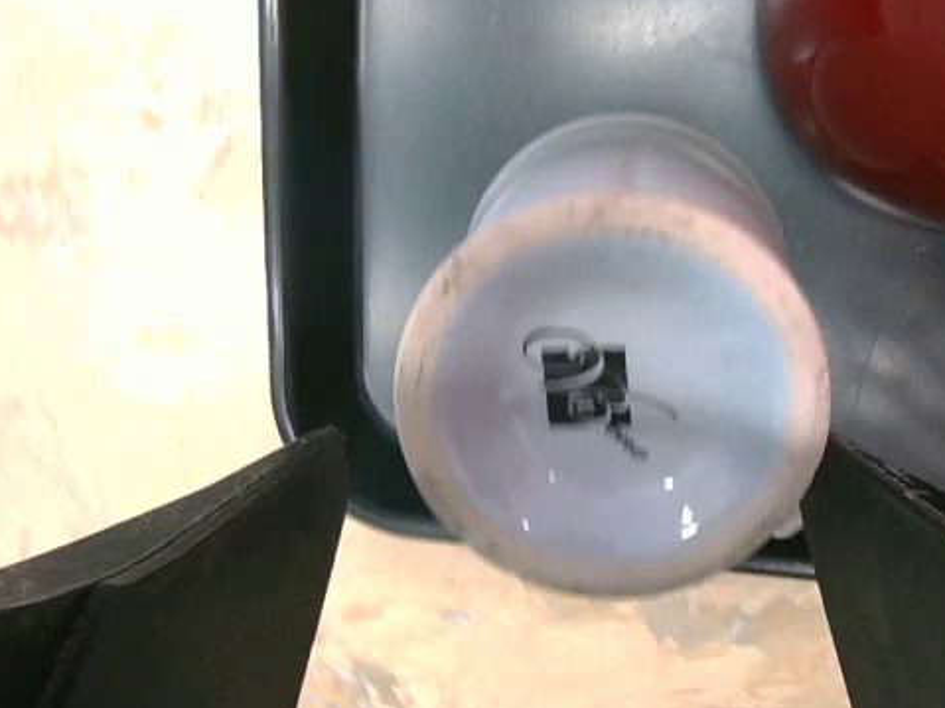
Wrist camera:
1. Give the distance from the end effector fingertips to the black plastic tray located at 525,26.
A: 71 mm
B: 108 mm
B
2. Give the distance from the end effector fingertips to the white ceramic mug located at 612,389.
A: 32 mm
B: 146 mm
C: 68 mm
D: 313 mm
A
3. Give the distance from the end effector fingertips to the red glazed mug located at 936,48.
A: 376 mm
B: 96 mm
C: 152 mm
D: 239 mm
B
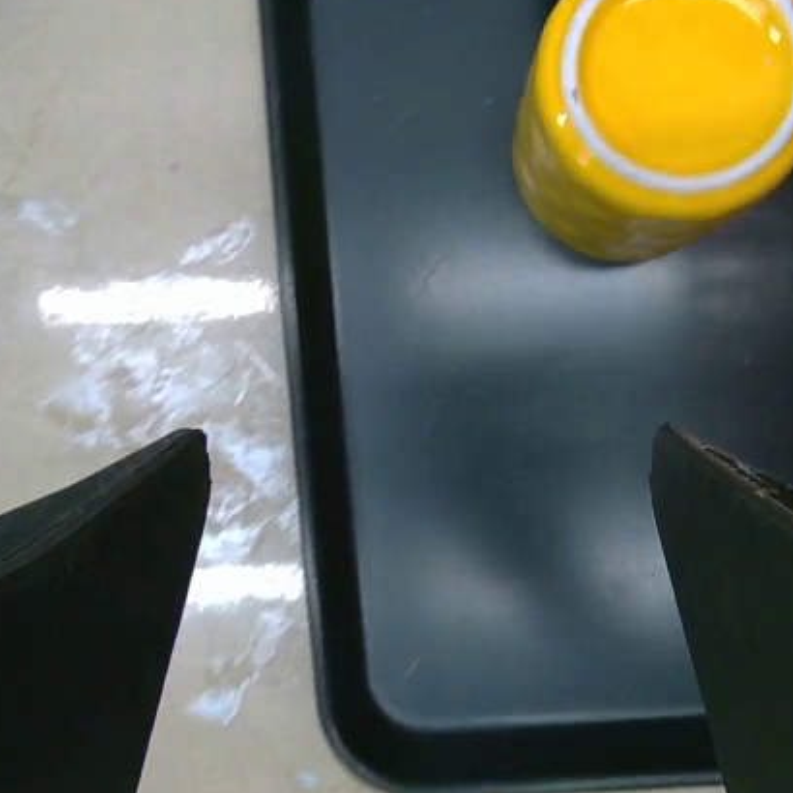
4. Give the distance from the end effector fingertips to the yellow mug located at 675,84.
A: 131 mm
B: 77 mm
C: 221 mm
A
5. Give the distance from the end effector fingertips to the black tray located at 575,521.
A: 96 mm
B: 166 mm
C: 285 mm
B
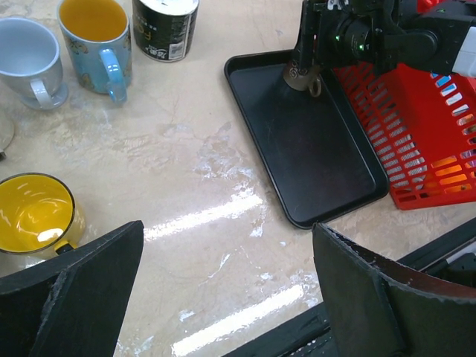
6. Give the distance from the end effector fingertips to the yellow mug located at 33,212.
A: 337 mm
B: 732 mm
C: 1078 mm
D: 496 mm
A
